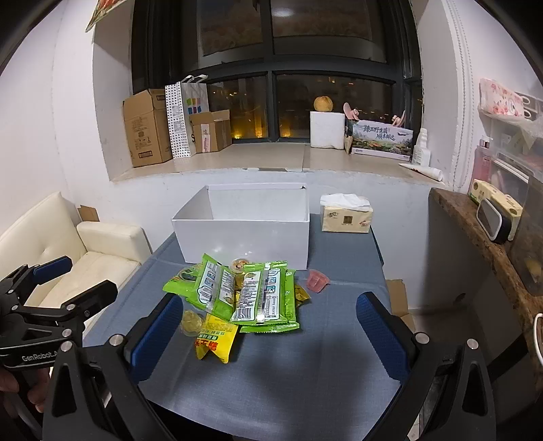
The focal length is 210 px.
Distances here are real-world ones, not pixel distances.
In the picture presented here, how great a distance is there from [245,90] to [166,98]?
0.44 metres

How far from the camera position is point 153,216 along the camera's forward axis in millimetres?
846

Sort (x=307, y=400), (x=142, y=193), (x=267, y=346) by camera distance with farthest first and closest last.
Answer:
1. (x=142, y=193)
2. (x=267, y=346)
3. (x=307, y=400)

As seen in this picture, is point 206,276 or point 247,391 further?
point 206,276

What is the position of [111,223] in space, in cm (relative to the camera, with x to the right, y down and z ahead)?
(-87.9, -6.3, 93.9)

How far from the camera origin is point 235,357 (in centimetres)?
27.8

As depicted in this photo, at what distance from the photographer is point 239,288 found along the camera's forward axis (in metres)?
0.38

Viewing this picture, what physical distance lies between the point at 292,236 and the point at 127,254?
0.90 meters

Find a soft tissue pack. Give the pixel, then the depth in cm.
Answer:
[346, 217], 51.1 cm

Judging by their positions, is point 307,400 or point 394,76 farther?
point 394,76

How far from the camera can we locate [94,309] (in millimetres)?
103

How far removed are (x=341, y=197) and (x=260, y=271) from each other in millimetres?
296

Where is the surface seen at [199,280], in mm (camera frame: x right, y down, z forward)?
(-107, 71, 309)

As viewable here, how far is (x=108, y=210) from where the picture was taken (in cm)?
89.2

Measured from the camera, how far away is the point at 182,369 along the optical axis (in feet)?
0.83

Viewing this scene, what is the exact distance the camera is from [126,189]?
2.600ft

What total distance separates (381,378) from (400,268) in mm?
662

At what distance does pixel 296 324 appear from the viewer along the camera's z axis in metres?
0.26
